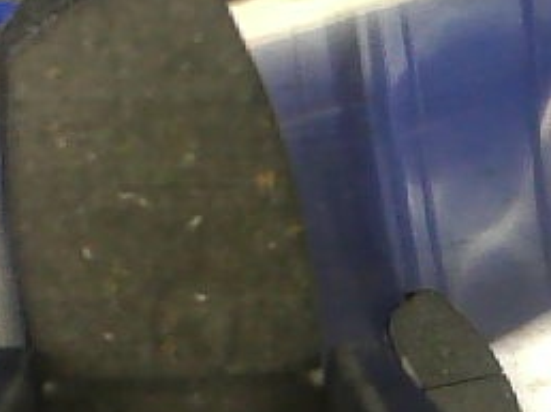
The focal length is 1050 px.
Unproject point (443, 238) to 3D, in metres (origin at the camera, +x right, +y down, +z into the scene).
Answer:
(0.075, 0.015, 0.488)

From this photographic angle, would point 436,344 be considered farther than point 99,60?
Yes

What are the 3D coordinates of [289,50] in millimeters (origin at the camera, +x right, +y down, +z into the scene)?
(8, -90, 611)

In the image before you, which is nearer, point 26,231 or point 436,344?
point 26,231

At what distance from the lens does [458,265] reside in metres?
0.474

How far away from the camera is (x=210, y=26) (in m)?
0.116

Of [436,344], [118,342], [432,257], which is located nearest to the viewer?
[118,342]

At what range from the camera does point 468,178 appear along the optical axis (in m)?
0.521

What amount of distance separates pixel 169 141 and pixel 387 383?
3.4cm

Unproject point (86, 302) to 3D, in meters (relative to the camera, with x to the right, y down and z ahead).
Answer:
(-0.019, 0.010, 0.107)

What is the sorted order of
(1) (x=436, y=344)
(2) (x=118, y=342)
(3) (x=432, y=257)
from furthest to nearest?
(3) (x=432, y=257) > (1) (x=436, y=344) > (2) (x=118, y=342)

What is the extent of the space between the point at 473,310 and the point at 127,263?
36.0cm

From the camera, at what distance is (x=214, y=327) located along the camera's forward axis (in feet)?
0.356

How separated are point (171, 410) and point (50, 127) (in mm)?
32

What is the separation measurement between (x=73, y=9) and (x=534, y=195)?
424 millimetres

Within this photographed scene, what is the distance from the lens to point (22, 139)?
0.360 feet

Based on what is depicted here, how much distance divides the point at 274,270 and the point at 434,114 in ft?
1.526

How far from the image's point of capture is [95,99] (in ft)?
0.366

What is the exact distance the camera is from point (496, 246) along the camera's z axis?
19.03 inches

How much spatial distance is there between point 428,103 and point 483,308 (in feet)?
0.501

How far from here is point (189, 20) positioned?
0.115 meters

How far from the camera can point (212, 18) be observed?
11.6 cm
